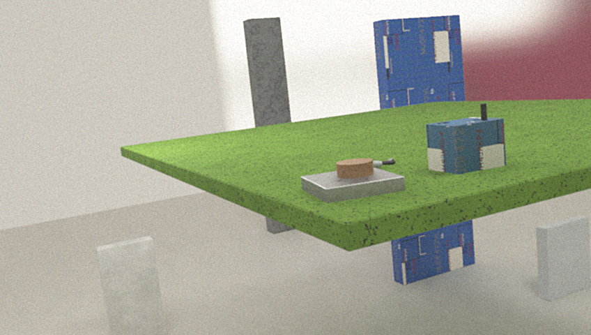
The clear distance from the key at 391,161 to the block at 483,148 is 8 cm.
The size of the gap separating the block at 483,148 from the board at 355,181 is 9 cm.
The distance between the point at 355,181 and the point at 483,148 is 20 cm.
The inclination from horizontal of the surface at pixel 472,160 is 90°.
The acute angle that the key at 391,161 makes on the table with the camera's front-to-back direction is 20°.
